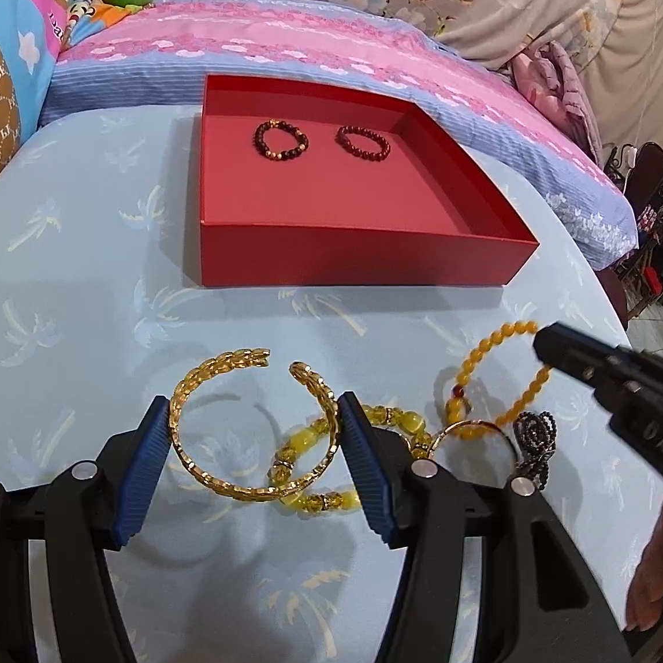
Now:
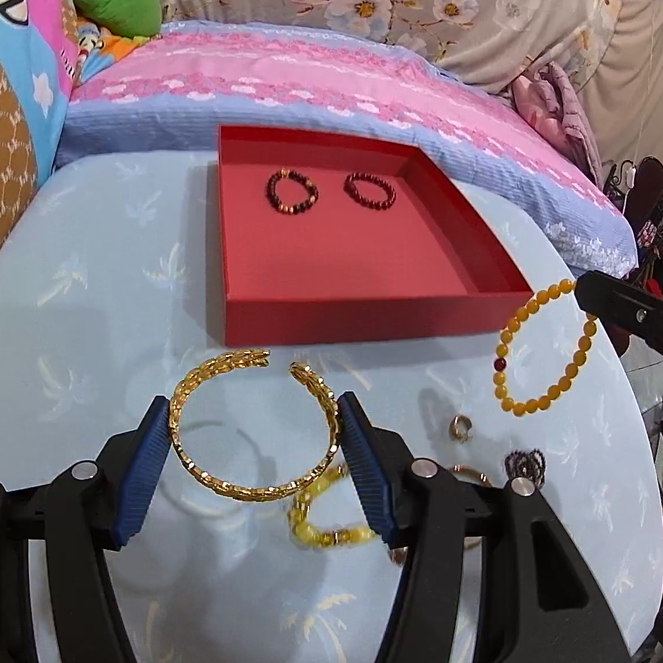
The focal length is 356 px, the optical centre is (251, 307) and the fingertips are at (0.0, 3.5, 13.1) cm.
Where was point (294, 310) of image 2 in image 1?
[278, 248]
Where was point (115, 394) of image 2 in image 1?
[81, 336]
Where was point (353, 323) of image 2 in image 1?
[343, 261]
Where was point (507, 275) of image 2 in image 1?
[509, 226]
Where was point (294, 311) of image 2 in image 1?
[278, 249]
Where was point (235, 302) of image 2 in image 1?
[211, 228]
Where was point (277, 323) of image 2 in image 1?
[260, 260]
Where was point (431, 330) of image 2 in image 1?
[428, 277]
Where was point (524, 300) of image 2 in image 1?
[528, 250]
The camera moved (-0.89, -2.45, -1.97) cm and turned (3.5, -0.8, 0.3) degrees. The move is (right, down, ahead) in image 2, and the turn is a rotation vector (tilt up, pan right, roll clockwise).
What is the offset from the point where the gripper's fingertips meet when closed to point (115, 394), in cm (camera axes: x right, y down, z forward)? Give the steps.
In image 1: (81, 336)
Lens distortion: too large to triangulate
Depth ≈ 19.7 cm
Right of the camera ≈ -8.1 cm
Down from the camera ≈ 5.2 cm
From the fingertips = (right, down, depth) - fingertips = (-8.1, 5.2, 19.7) - (0.0, 3.5, 13.1) = (-8.1, 1.7, 6.6) cm
Between the fingers? no
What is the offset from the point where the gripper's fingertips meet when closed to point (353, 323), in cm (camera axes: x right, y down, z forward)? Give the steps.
In image 1: (343, 261)
Lens distortion: small
With the camera's turn undone = (343, 261) rotated by (-3.5, 0.8, -0.3) degrees = (348, 282)
Disparity in y = 282 - 323 = -41 px
Pixels from centre = 282 - 307 = -25 px
Depth = (focal length × move down - pixels from centre × move ahead) / disparity = (356 × (-2.45) - (-25) × (-1.97)) / (-41) = (-872.2 - 49.25) / (-41) = -921.45 / (-41) = 22.5 cm
Right of the camera ≈ 6.6 cm
Down from the camera ≈ 1.0 cm
From the fingertips = (right, down, depth) - fingertips = (6.6, 1.0, 22.5) - (0.0, 3.5, 13.1) = (6.6, -2.5, 9.4) cm
Between the fingers? no
